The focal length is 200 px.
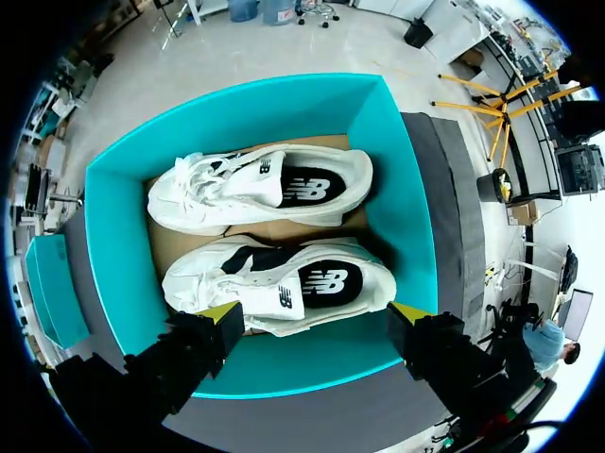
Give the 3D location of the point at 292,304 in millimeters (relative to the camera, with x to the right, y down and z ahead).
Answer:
(-22, 68, 179)

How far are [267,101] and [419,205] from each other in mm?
178

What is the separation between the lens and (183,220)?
188 millimetres

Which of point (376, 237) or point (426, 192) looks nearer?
point (376, 237)

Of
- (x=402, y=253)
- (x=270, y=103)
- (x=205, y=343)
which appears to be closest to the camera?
(x=205, y=343)

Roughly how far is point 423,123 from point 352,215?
0.827ft

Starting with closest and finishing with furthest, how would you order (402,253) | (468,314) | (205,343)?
(205,343) → (402,253) → (468,314)

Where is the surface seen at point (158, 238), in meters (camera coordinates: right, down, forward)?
(-0.255, 0.009, 0.249)

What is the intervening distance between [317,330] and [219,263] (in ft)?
0.530

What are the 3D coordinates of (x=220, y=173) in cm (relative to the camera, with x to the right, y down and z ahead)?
(-9.5, -5.9, 17.6)

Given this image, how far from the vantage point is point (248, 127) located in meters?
0.207

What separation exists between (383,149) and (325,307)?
0.606 feet

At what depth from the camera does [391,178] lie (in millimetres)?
192

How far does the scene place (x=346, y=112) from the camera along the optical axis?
21.8cm

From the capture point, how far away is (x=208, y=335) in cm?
6.7

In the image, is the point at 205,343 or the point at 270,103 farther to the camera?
the point at 270,103

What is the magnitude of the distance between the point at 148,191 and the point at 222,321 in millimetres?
305

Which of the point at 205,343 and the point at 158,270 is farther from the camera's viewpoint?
the point at 158,270

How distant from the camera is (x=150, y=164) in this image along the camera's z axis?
0.628 ft

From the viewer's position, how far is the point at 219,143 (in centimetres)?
22.2

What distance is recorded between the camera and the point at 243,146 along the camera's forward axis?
25.4 centimetres

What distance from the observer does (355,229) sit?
0.940 feet

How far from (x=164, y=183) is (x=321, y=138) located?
0.233m
